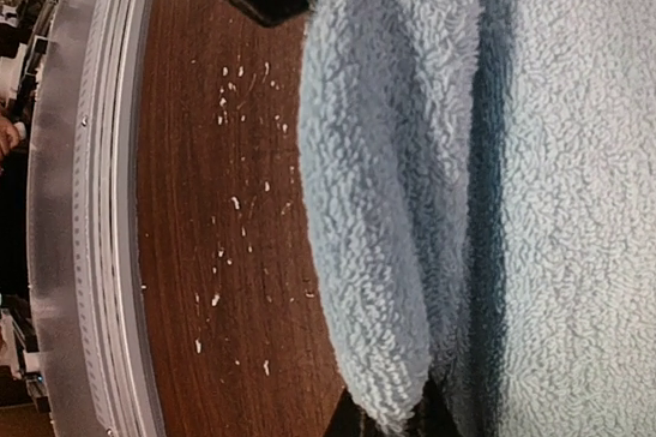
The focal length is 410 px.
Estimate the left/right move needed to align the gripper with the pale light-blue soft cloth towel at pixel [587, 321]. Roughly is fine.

4 cm to the right

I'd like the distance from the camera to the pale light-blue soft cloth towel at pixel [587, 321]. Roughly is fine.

8 cm

